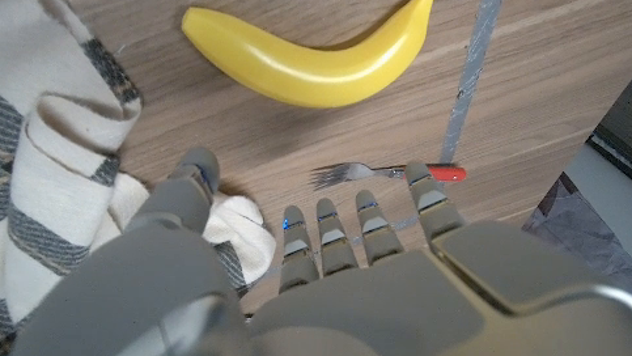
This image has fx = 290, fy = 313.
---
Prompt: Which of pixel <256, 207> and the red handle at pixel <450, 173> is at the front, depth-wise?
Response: pixel <256, 207>

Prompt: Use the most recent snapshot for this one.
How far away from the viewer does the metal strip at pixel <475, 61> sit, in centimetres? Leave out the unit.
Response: 26.8

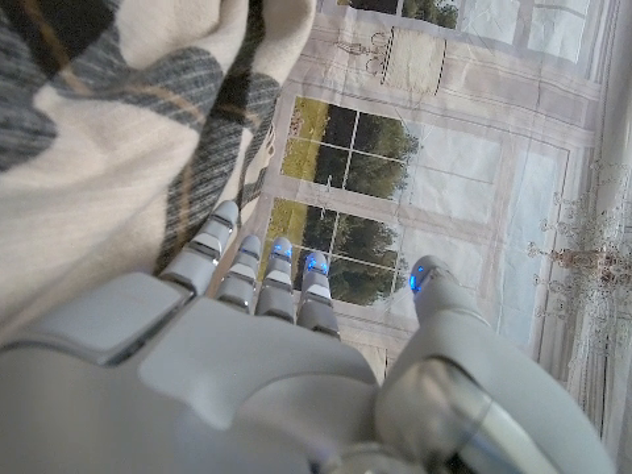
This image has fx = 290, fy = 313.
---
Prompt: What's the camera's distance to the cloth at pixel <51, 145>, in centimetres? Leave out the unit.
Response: 8.7

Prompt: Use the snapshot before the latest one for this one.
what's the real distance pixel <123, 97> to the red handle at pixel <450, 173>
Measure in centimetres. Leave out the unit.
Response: 33.0

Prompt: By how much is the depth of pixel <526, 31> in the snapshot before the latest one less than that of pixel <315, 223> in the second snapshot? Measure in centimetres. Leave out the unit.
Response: 29.9

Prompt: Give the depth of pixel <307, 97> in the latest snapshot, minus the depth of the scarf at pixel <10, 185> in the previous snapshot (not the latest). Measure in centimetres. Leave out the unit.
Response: 38.2

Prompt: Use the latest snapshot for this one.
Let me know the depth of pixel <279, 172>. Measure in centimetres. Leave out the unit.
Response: 56.8

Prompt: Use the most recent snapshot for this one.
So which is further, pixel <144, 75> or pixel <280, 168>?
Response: pixel <280, 168>

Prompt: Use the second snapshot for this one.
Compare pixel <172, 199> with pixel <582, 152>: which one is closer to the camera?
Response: pixel <172, 199>

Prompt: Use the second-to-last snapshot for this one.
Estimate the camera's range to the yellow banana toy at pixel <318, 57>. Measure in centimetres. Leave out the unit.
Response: 20.3

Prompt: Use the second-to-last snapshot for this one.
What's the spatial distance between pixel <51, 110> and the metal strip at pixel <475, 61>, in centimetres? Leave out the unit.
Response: 32.1

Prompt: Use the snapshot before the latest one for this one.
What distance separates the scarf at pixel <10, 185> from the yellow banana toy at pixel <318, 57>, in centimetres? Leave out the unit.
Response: 23.4

